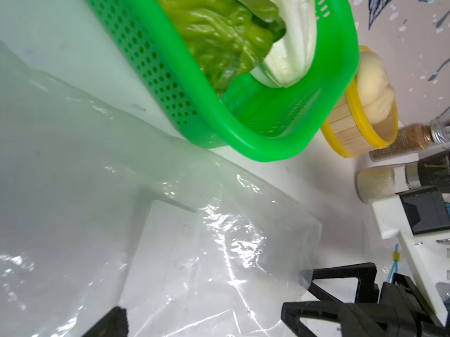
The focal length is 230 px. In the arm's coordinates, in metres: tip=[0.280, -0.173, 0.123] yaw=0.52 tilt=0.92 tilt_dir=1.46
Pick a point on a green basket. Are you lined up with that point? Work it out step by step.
Green basket: pixel (298, 106)
Spot straight below the gripper: (145, 281)
Offset right in the image ≈ 0.107 m
Offset up in the image ≈ 0.147 m
Image right, in the arm's axes = (cos(yaw), sin(yaw)) = (cos(0.52), sin(0.52)) = (0.868, 0.497)
Image up, in the arm's axes = (-sin(yaw), cos(yaw)) = (-0.497, 0.868)
Move = offset right × image right + offset up × image up = 0.107 × (0.868, 0.497) + 0.147 × (-0.497, 0.868) = (0.020, 0.181) m
Goal = tip + move = (0.280, -0.173) + (0.020, 0.181) = (0.300, 0.008) m
Length of the move = √(0.020² + 0.181²) = 0.182 m
Lined up (within 0.02 m)? 0.182 ≥ 0.02, so no
